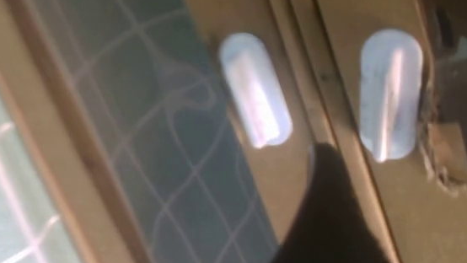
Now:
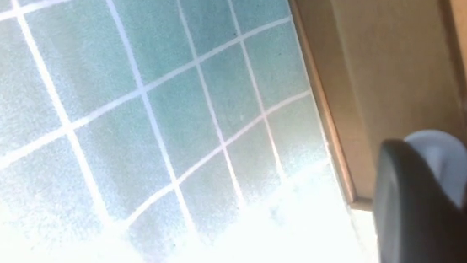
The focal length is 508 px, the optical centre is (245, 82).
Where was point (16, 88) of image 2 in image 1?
out of view
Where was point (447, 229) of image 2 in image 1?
on the gripper
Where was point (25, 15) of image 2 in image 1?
out of view
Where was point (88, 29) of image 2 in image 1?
out of view
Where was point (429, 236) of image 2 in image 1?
on the gripper
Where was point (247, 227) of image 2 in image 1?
out of view
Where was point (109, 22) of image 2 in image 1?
out of view
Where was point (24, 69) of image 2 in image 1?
out of view
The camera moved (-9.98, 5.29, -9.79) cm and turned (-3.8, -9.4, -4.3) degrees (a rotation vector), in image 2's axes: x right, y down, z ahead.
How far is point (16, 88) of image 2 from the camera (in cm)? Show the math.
In image 1: out of view, so can't triangulate
Estimated depth ~ 19.4 cm
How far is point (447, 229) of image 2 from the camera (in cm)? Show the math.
In image 1: it moves with the camera, so can't triangulate
Estimated depth ~ 7.3 cm
